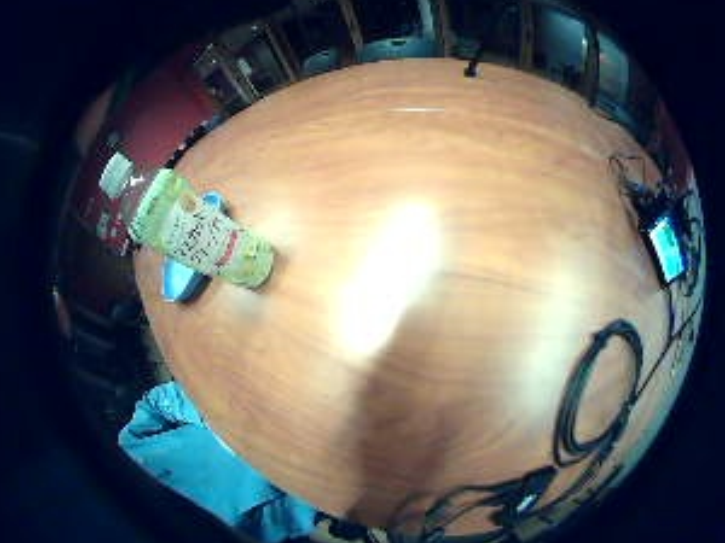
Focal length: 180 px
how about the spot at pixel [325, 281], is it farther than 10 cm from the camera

Yes.

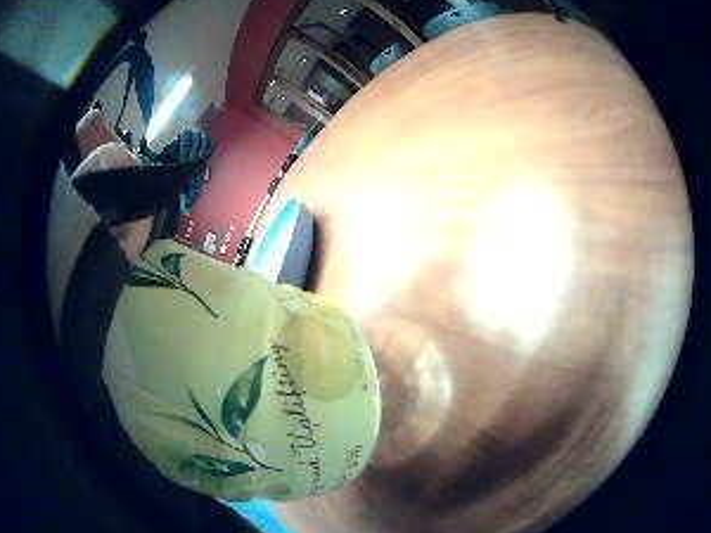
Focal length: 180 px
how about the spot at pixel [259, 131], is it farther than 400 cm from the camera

No.

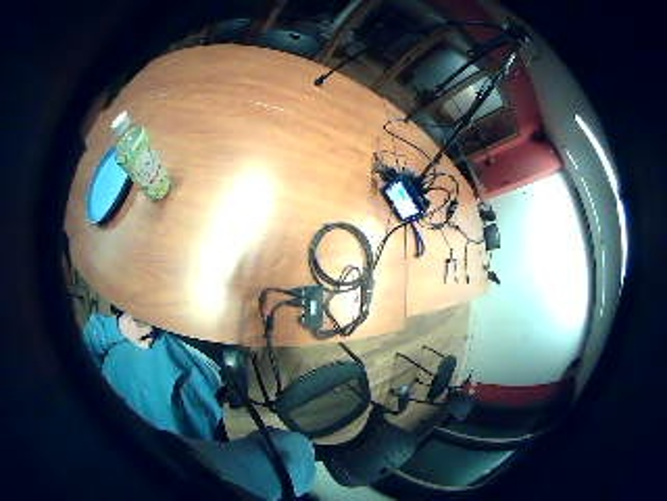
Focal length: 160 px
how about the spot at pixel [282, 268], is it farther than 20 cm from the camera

Yes.

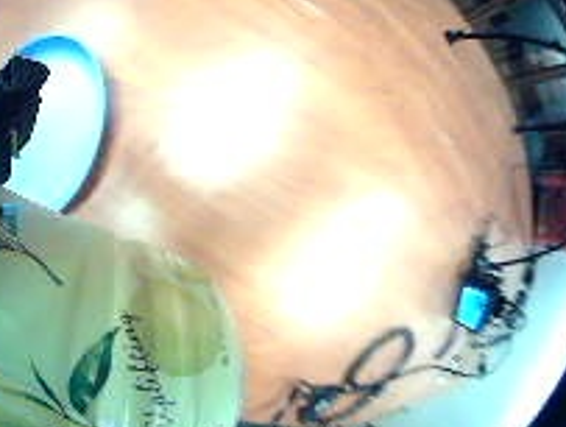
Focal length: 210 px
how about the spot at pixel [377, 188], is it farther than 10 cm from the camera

Yes.

